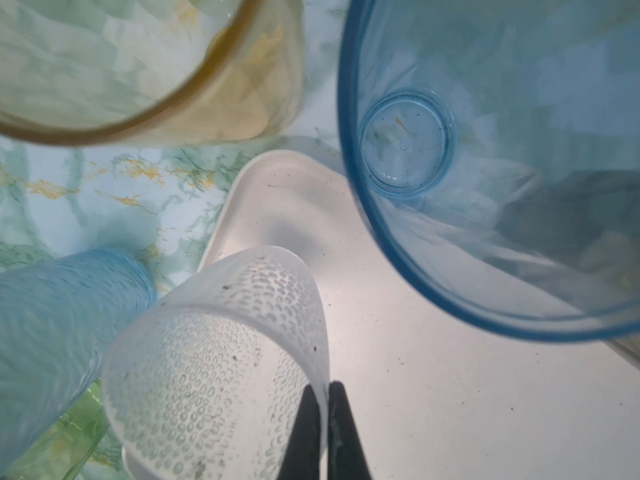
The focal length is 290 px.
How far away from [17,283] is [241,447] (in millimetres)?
127

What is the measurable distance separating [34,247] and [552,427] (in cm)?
39.1

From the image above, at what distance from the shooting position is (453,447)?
0.225 metres

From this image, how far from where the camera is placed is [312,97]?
0.581 ft

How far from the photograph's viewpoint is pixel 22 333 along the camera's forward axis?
0.121 m

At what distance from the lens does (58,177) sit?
0.640 ft

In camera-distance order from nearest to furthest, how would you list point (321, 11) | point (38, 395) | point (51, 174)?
point (38, 395), point (321, 11), point (51, 174)

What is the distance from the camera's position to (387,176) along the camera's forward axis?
0.608 feet

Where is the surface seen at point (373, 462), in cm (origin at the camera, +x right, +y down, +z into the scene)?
(4.1, 16.1, 23.1)

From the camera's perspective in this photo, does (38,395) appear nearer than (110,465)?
Yes

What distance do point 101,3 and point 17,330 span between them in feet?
0.571

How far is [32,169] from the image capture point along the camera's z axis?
0.195 meters

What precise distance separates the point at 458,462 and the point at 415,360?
3.48 inches

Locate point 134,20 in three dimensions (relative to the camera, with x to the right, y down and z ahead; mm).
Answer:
(-112, -123, 172)

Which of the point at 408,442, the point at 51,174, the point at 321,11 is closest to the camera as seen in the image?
the point at 321,11

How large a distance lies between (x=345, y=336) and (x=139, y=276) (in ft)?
0.481

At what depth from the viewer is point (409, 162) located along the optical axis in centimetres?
18.3

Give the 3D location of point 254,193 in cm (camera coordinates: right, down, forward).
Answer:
(-4.2, -2.8, 18.8)

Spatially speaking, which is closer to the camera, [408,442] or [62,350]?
[62,350]

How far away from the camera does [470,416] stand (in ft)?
0.715

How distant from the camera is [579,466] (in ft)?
0.732
